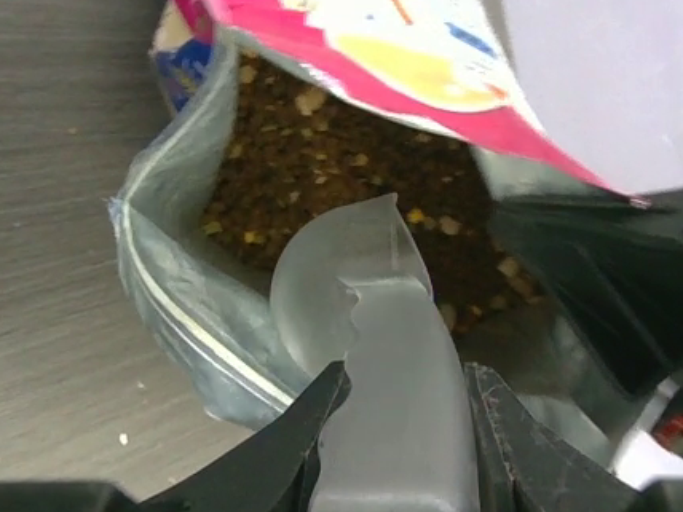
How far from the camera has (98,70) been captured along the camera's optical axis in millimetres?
396

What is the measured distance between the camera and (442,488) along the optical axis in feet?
0.287

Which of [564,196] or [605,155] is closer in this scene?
[564,196]

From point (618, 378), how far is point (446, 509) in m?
0.153

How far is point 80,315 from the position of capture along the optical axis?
36.9 cm

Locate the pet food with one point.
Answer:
[332, 168]

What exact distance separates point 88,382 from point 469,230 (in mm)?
210

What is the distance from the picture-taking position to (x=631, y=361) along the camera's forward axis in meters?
0.215

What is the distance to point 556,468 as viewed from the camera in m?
0.085

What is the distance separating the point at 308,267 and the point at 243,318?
0.110 ft

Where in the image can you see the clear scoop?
[372, 287]

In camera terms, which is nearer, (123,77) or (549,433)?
(549,433)

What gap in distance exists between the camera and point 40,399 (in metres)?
0.349

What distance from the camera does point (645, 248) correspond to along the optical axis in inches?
7.46

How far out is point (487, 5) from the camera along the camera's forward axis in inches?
28.38

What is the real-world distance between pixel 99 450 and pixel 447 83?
27.0 centimetres

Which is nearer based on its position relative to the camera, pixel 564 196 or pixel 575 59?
pixel 564 196

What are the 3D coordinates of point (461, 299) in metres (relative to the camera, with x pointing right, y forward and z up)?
(0.060, 0.338, -0.022)

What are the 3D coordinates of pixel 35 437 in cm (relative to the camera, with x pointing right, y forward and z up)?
(-14.6, 34.5, -8.8)
